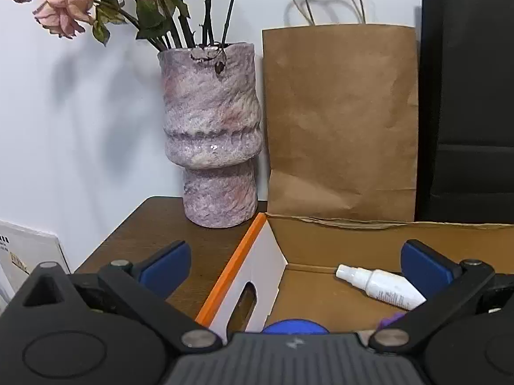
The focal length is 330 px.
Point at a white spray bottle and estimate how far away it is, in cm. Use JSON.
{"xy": [380, 286], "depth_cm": 28.9}
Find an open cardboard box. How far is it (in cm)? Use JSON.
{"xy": [372, 242], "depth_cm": 32.4}
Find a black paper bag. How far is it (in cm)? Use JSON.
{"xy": [505, 109], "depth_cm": 34.1}
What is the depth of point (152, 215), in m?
0.47
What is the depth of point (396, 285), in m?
0.28
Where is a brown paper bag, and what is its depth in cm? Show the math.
Position in the image: (340, 122)
Edge pixels: (265, 93), (416, 91)
Apparent span = sqrt((416 - 265)^2 + (93 - 91)^2) = 151 px
Physical span: about 20.2 cm
Depth = focal length * physical span / apparent span = 330 * 20.2 / 151 = 44.1 cm
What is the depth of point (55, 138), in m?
0.55
